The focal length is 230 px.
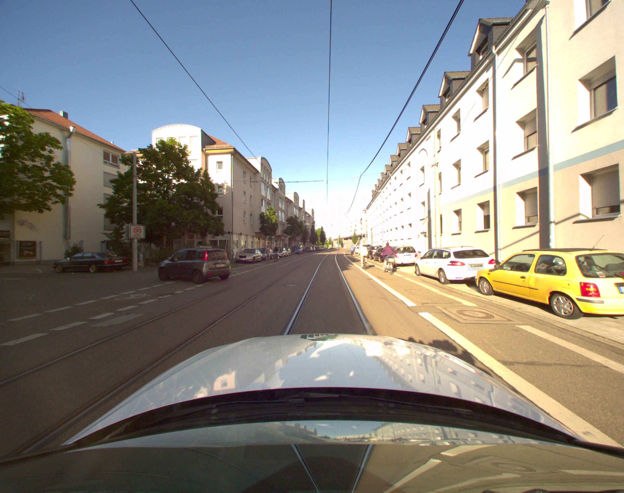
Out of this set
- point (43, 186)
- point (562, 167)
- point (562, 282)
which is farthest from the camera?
point (43, 186)

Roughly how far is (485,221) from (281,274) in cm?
1158

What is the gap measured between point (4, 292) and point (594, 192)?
2076 cm

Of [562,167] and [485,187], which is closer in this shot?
[562,167]

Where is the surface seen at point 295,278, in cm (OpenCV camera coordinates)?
(-98, 156, 1102)

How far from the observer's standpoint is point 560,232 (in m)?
8.30

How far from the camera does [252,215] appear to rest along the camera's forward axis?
34.6 m

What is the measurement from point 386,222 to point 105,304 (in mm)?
32826

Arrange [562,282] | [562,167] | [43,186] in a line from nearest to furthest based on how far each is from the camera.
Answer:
[562,282]
[562,167]
[43,186]

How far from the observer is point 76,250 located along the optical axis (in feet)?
70.7

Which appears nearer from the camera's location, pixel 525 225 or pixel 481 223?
pixel 525 225

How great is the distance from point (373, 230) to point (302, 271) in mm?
37816

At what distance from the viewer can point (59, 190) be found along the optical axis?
21107 mm

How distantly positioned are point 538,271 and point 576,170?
16.7ft

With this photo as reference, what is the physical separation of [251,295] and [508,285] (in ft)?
24.0

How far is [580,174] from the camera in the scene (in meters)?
7.65

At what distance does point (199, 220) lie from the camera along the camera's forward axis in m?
19.9

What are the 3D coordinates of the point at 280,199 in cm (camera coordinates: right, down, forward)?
(-753, -950, 4927)

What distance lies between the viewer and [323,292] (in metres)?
7.62

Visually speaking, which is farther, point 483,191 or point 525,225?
point 483,191

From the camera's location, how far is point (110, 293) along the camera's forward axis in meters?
7.97

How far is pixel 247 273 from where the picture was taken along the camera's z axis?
1368 cm

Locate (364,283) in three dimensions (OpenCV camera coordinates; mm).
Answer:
(1931, 1545, 9394)
